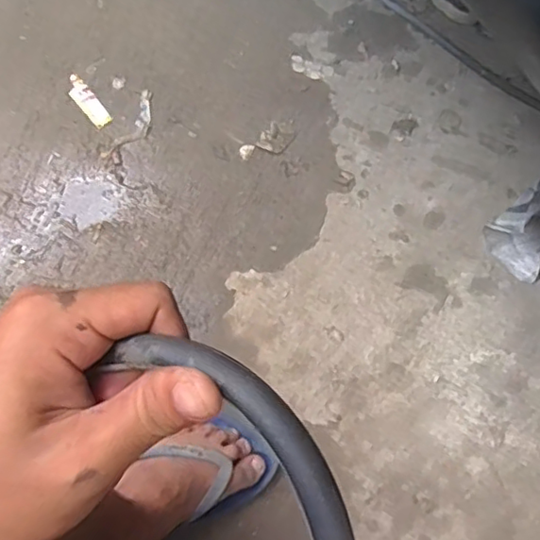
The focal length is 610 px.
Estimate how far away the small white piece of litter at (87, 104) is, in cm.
99.2
